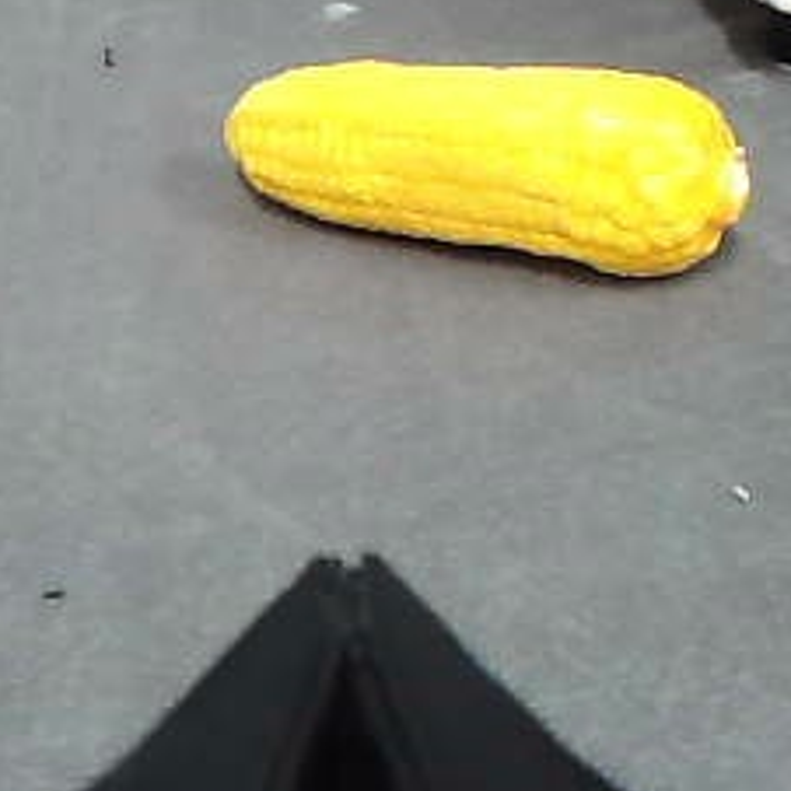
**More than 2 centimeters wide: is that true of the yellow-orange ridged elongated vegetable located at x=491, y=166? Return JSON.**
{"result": true}

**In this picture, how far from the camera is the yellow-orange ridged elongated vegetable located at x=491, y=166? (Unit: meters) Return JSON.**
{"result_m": 0.366}

